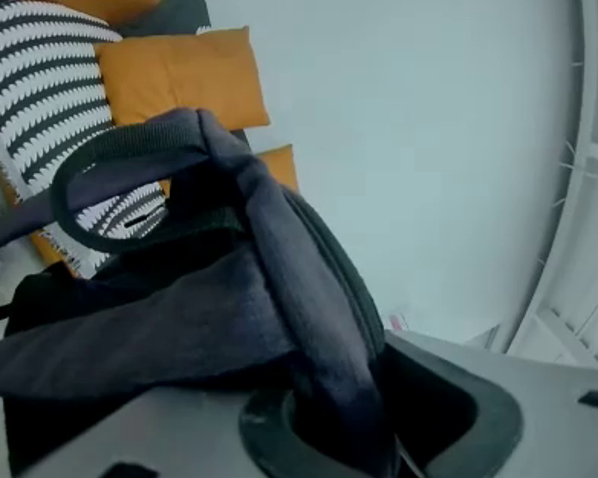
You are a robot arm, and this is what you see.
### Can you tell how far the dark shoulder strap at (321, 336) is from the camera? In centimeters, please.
about 8.4 cm

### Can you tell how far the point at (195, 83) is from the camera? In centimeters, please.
about 62.7 cm

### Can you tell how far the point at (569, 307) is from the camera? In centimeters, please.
about 123.0 cm

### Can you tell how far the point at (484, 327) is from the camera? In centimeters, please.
about 192.1 cm

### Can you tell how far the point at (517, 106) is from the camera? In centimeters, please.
about 78.3 cm

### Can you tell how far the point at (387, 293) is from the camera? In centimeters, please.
about 149.3 cm

